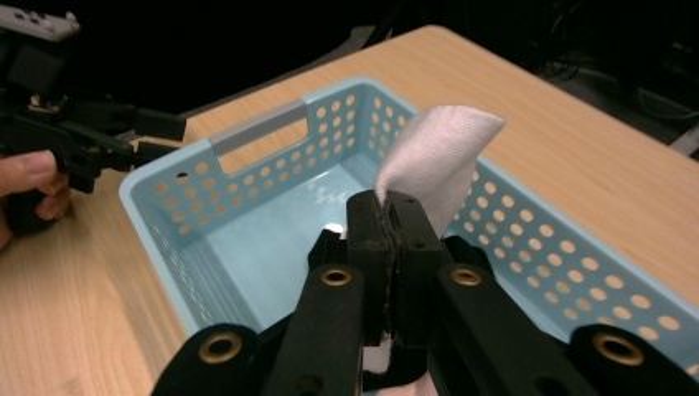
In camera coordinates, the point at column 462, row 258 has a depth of 0.260 m.
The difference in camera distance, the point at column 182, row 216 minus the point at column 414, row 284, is 0.193 m.
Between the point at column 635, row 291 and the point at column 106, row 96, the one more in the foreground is the point at column 635, row 291.
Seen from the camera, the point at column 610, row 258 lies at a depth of 0.203 m.
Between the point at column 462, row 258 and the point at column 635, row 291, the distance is 0.099 m.
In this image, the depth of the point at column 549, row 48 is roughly 1.618 m.
